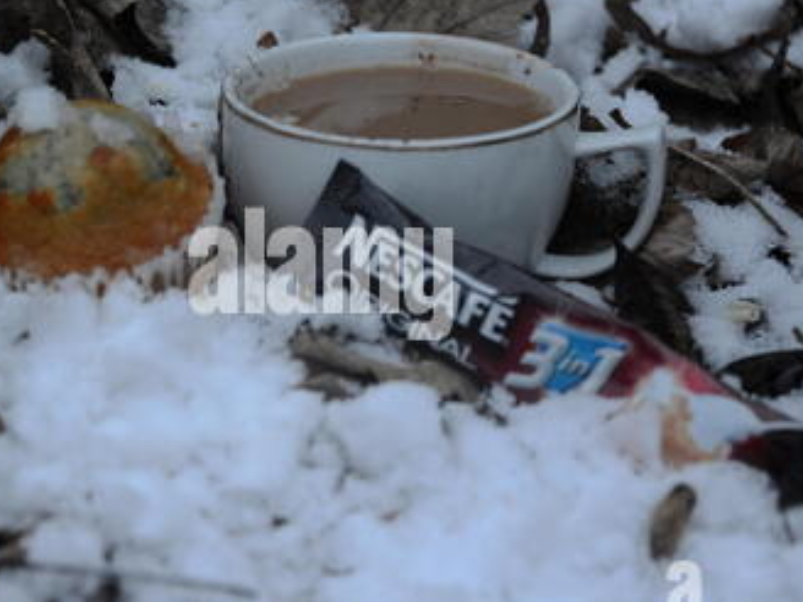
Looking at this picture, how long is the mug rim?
around 0.093 m

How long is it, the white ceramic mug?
About 0.114 m.

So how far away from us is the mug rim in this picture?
Close to 0.477 m.

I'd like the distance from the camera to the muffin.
Depth: 0.469 m.

